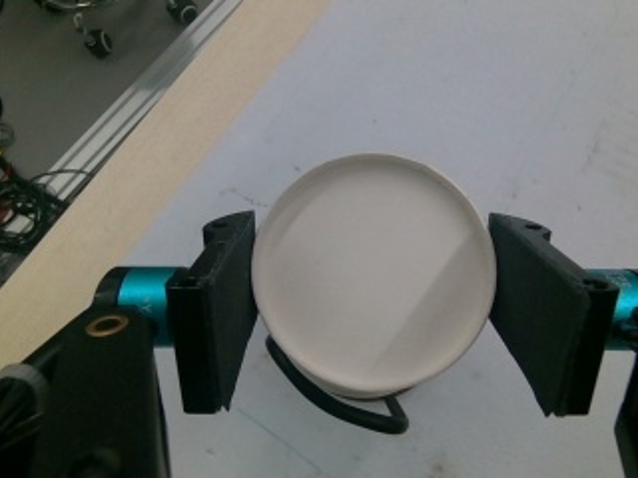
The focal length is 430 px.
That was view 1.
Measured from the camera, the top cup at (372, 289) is 8.2 centimeters away.
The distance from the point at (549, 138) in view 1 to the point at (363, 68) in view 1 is 15.4 centimeters.
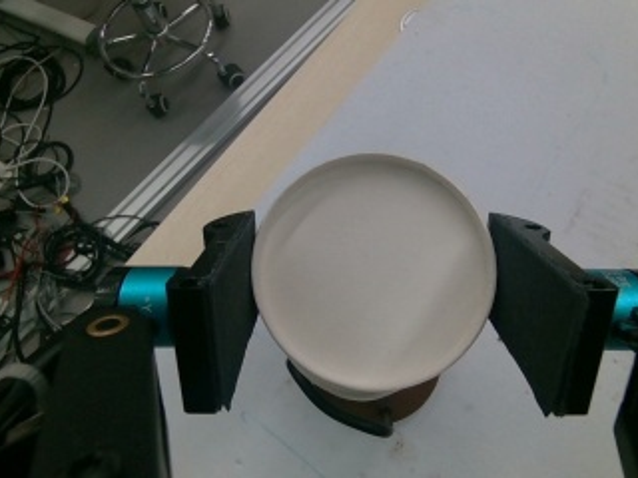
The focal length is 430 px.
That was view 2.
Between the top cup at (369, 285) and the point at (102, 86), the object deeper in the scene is the point at (102, 86).
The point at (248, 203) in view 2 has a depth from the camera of 43.3 centimeters.
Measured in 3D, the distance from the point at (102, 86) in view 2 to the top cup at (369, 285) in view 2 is 147.5 centimeters.
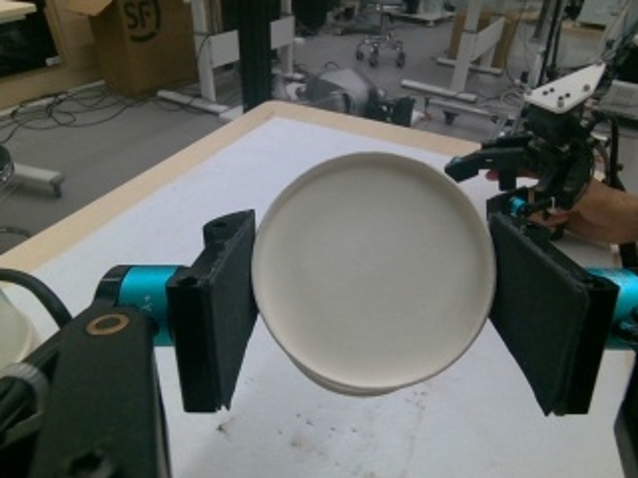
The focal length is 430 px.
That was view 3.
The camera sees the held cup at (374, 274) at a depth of 8.4 centimeters.
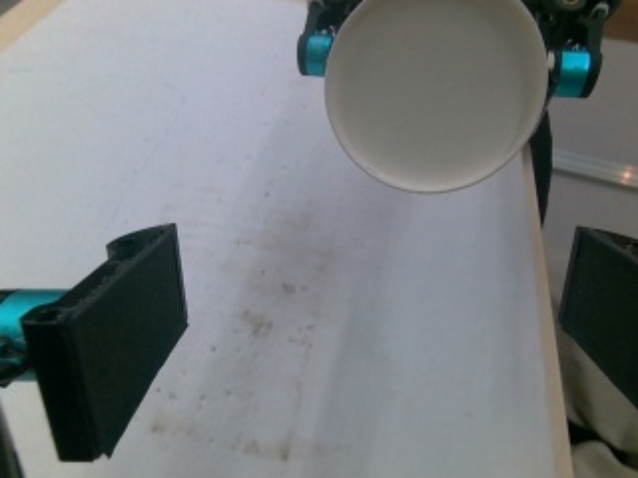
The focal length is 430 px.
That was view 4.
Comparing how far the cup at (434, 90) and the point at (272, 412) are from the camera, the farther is the point at (272, 412).
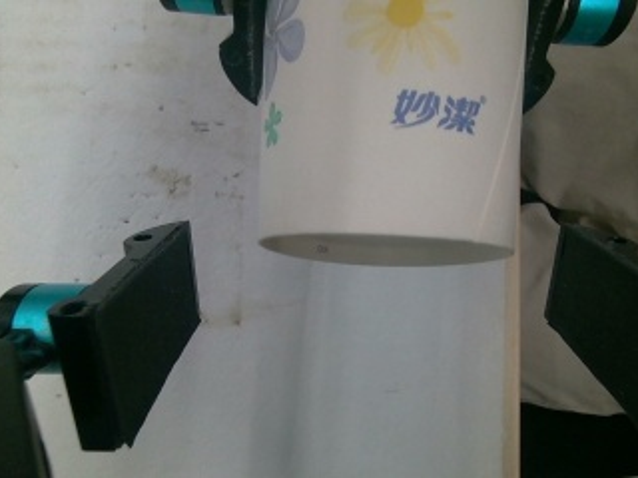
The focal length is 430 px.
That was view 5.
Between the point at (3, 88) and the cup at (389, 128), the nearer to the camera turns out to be the cup at (389, 128).
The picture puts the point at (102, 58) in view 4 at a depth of 42.9 centimeters.
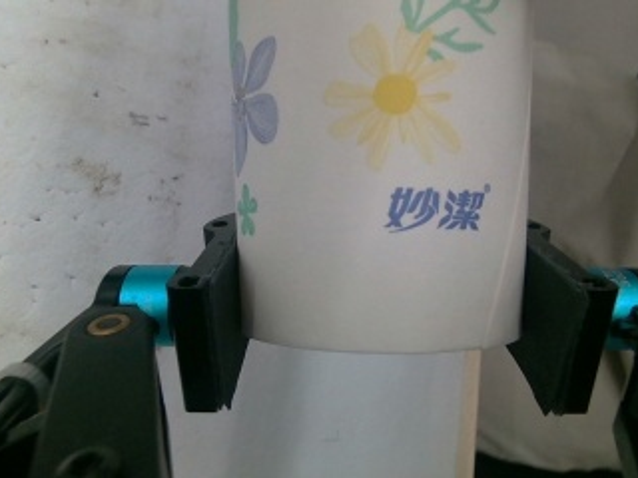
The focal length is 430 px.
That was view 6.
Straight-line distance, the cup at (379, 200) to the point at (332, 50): 2.0 centimeters.
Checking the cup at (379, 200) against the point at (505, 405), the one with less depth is the cup at (379, 200).
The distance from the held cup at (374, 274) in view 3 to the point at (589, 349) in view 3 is 3.8 centimeters.
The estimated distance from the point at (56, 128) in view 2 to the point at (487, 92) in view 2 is 129.4 centimeters.
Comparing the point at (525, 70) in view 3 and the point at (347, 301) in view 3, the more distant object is the point at (525, 70) in view 3.
